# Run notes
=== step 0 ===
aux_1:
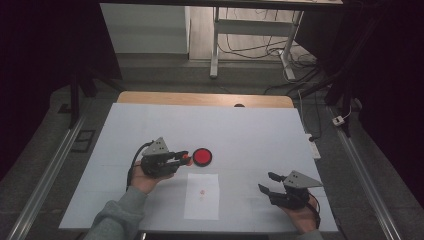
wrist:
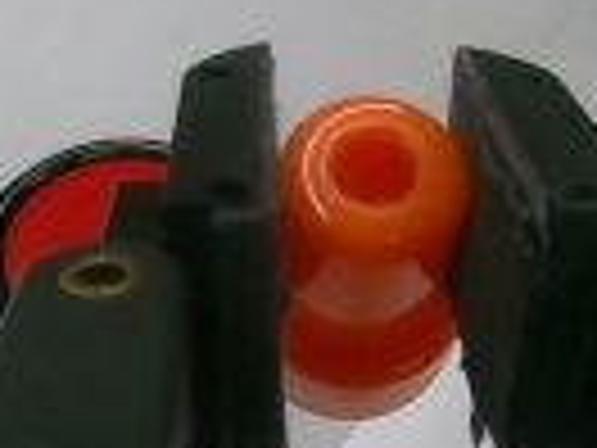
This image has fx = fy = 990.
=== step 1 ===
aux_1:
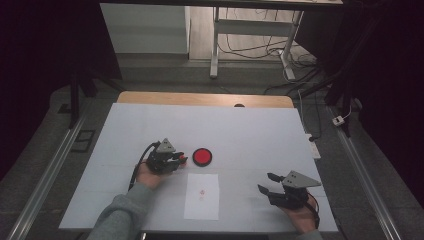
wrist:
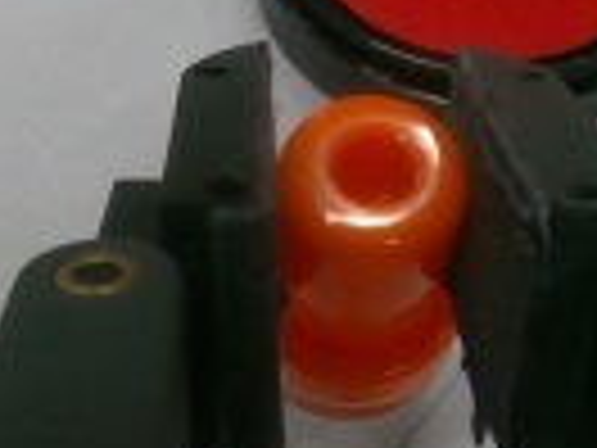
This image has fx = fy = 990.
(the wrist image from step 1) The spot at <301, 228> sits 9.6 centimeters from the camera.
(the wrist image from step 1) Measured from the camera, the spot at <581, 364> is 8.3 centimeters away.
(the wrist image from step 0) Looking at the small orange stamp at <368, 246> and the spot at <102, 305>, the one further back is the small orange stamp at <368, 246>.
